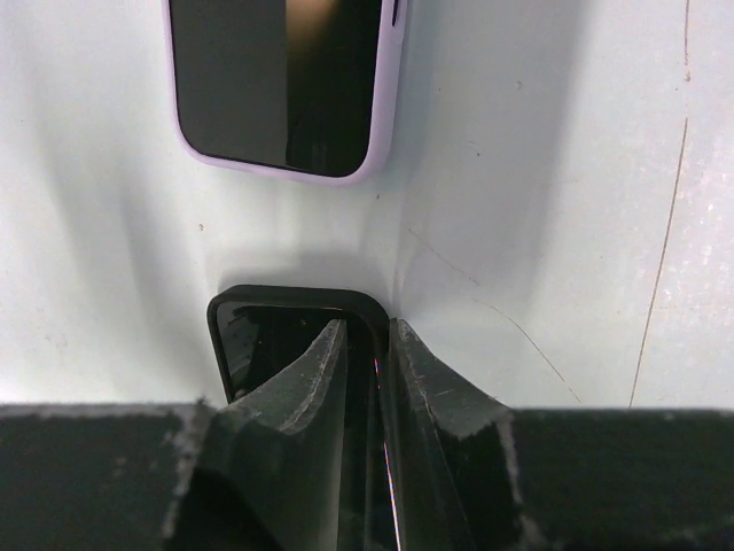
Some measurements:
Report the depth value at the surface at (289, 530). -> 6.2 centimeters.
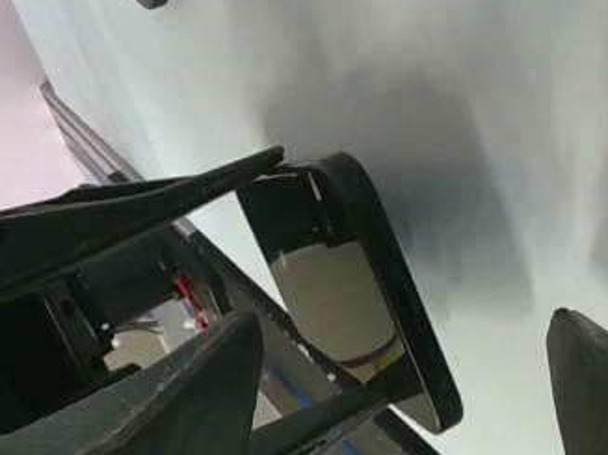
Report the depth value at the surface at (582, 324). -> 12.0 centimeters.
